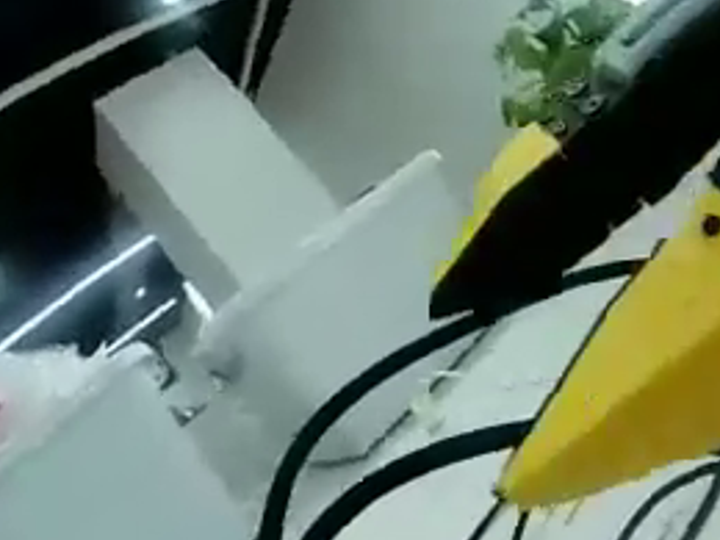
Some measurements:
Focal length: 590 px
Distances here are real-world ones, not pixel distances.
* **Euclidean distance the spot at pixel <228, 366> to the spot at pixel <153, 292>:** 466.5 centimeters
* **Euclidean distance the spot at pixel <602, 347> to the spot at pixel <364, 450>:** 63.6 centimeters
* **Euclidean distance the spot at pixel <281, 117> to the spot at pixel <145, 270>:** 186.3 centimeters
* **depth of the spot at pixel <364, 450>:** 68.0 centimeters
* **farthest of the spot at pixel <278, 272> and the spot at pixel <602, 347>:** The spot at pixel <278, 272>
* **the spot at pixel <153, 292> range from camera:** 506.4 centimeters
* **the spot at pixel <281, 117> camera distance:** 461.9 centimeters
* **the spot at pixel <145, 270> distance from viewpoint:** 506.5 centimeters
